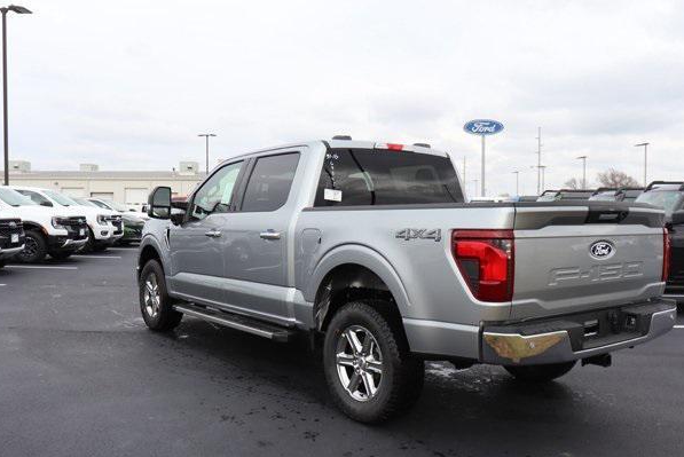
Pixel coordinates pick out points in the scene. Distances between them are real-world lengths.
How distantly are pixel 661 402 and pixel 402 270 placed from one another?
2.32 metres

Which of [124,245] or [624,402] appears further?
[124,245]

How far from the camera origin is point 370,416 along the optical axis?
12.6 feet

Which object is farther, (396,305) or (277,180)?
(277,180)

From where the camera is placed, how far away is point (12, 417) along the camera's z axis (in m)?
4.06

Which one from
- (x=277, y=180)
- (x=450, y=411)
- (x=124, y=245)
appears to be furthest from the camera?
(x=124, y=245)

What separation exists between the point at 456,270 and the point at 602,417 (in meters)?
1.69

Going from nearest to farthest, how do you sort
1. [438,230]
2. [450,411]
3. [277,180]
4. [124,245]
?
[438,230] < [450,411] < [277,180] < [124,245]

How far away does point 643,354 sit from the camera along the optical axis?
19.0 feet

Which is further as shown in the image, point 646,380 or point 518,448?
point 646,380

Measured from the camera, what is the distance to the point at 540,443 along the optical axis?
3.64 m

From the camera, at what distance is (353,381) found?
160 inches

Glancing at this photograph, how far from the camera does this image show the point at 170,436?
373cm

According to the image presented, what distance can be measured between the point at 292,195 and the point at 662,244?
2.66m

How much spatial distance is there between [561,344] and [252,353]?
3.29 metres

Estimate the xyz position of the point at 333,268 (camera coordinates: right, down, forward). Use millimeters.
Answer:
(-54, 273, 4174)

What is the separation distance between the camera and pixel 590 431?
3840 mm

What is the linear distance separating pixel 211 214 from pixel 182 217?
60 centimetres

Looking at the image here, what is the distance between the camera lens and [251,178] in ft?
17.7

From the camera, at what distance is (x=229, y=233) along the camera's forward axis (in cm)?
532

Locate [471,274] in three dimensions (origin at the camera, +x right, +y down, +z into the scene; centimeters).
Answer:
(70, 25, 330)

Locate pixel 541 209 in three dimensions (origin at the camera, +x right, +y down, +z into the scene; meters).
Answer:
(1.09, -0.11, 3.34)

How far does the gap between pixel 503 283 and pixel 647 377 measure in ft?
8.62
